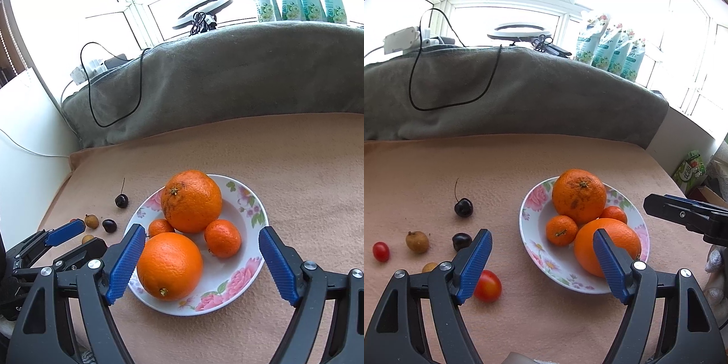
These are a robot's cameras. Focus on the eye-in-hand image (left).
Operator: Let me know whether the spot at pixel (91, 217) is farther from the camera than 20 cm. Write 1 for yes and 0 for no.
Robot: 1
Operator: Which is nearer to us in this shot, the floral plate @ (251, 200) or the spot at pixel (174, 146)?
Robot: The floral plate @ (251, 200)
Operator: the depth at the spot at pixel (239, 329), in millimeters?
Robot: Roughly 128 mm
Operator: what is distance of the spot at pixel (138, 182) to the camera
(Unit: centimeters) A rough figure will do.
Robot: Roughly 35 cm
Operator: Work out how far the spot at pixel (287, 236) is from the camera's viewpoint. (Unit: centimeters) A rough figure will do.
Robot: Roughly 17 cm
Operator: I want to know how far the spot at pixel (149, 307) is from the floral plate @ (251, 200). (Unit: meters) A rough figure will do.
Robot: Roughly 0.18 m
